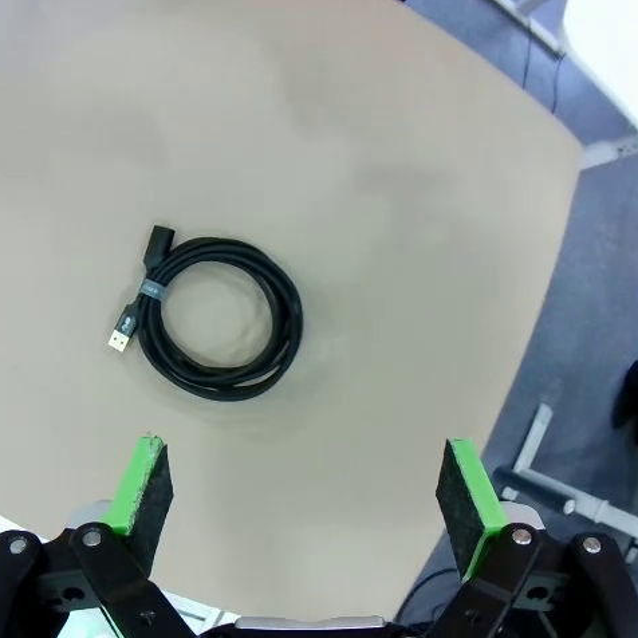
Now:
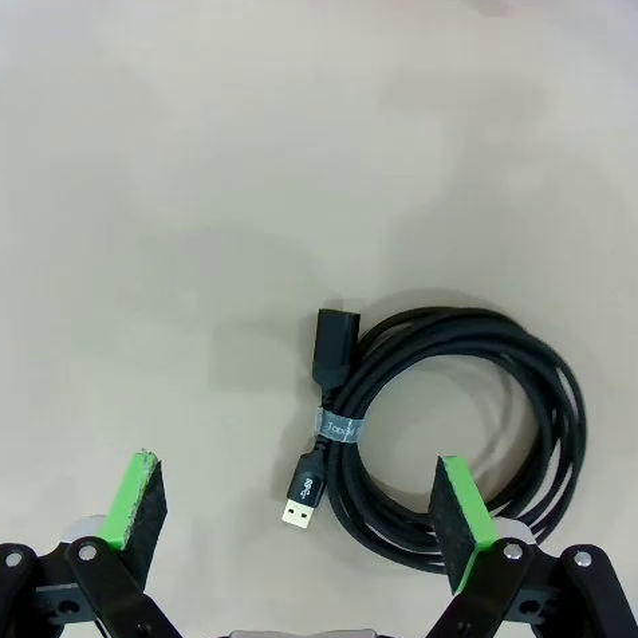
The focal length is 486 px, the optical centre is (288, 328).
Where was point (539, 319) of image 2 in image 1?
[285, 260]
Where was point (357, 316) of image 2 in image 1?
[173, 231]
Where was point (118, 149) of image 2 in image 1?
[71, 122]
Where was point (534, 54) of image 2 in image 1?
[319, 112]
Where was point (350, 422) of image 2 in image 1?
[157, 286]
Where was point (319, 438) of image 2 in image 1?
[139, 294]
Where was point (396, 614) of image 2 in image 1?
[173, 445]
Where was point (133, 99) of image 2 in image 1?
[86, 97]
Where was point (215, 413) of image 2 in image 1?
[85, 275]
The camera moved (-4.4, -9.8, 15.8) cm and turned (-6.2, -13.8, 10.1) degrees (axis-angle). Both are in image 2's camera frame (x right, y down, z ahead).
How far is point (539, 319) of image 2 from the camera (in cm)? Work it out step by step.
Match in image 1: (285, 260)
Lens distortion: too large to triangulate
Depth by eye ≈ 21.0 cm
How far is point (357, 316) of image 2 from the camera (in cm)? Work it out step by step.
Match in image 1: (173, 231)
Lens distortion: small
With the camera's turn undone = (173, 231) rotated by (6.2, 13.8, -10.1) degrees = (271, 190)
Shift in y = 190 − 316 = -126 px
Pixels from centre = 190 − 328 = -138 px
Depth = (focal length × move down − pixels from centre × move ahead) ÷ shift = (486 × (-9.8) − (-138) × 15.8) ÷ (-126) = (-4762.8 − (-2180.4)) ÷ (-126) = -2582.4 ÷ (-126) = 20.5 cm
